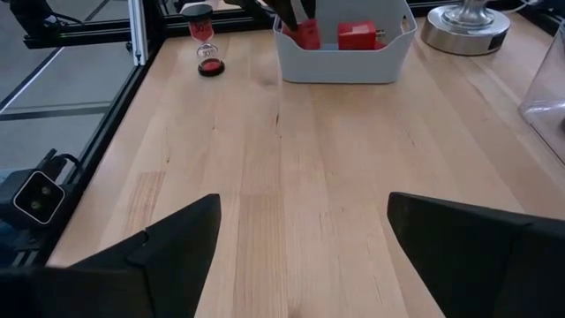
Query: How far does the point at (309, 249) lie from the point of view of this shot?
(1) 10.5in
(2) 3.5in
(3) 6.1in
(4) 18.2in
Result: 1
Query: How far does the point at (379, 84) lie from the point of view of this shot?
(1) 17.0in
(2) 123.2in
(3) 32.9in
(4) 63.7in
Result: 1
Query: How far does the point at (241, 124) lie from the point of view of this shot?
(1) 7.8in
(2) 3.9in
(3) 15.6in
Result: 3
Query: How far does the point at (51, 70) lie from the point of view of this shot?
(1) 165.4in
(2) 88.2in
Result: 2
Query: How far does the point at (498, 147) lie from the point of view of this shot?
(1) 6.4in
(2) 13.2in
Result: 2
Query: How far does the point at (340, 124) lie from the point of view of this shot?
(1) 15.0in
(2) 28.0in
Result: 1
